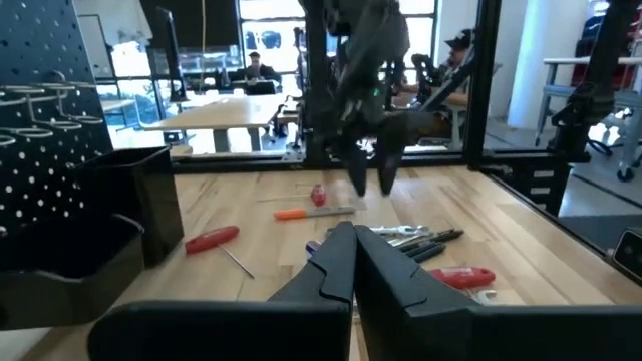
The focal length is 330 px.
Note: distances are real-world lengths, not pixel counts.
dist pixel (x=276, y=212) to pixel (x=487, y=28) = 566 millimeters
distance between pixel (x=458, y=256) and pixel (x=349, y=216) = 188 millimeters
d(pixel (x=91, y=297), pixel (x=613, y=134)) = 4809 millimeters
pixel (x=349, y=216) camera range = 553 millimeters
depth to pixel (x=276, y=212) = 574 millimeters
